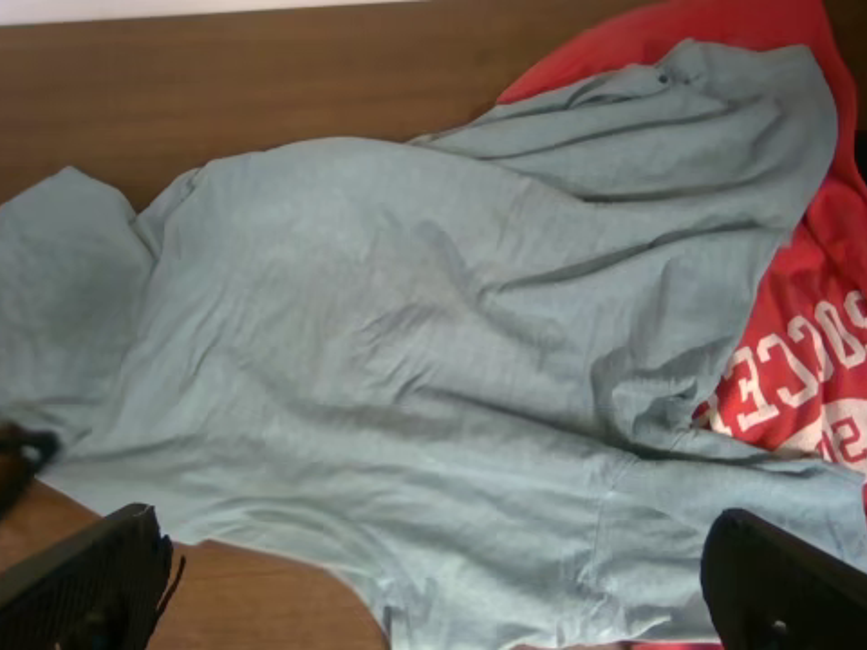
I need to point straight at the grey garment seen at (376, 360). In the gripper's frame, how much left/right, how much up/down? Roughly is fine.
left 45 mm, down 136 mm
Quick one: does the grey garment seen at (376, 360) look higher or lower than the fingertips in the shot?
higher
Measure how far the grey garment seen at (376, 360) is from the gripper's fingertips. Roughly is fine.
347 mm
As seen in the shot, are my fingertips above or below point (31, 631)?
above
